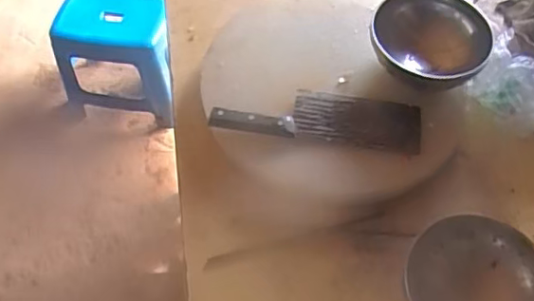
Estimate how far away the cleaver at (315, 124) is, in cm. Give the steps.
Edges: (213, 108), (421, 136)
Actual span ≈ 29.3 cm
Span in the image = √((421 − 213)² + (136 − 108)²) = 210 px
Focal length ≈ 570 px
Depth = focal length × actual span / span in the image = 570 × 29.3 / 210 = 79.5 cm
